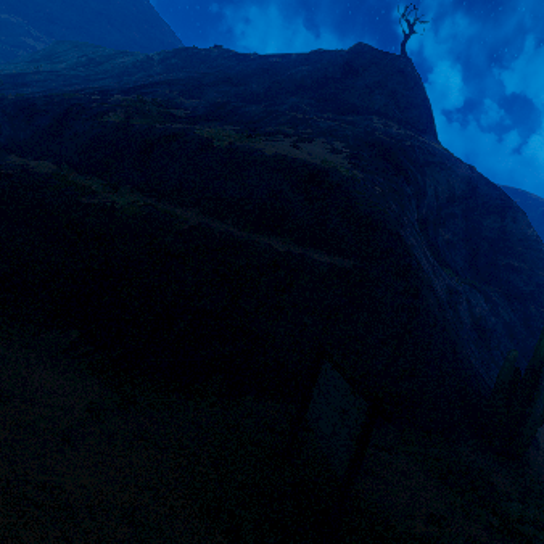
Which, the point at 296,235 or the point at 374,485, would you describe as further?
the point at 296,235

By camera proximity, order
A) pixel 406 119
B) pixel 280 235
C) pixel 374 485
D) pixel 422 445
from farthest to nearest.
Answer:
pixel 406 119
pixel 280 235
pixel 422 445
pixel 374 485

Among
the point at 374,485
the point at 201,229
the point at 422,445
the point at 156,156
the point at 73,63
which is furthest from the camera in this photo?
the point at 73,63

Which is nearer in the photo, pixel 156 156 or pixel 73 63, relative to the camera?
pixel 156 156

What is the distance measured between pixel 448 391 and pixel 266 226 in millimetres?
7389

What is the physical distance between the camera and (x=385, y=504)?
914 cm

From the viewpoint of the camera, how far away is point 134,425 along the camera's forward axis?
9.02 m

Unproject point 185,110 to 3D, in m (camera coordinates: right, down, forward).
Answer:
(-4.79, -9.14, 28.74)

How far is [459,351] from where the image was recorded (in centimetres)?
1704

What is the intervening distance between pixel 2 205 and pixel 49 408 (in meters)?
7.76

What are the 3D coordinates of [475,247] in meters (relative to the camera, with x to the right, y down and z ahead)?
(12.40, -1.55, 31.14)

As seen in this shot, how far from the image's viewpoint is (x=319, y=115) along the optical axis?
31873 mm

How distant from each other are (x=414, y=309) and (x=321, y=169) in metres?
6.21

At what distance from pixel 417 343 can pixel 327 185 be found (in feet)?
20.4

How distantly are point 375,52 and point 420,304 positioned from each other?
30854 mm

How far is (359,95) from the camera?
116ft

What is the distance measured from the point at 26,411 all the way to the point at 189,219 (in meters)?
7.34

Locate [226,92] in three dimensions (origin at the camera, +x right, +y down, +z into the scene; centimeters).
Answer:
(-317, -1273, 3605)

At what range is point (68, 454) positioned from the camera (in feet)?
24.1

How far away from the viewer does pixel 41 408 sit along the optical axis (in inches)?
330

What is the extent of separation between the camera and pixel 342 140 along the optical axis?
83.5ft

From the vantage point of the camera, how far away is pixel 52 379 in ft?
30.6

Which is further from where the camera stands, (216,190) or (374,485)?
(216,190)
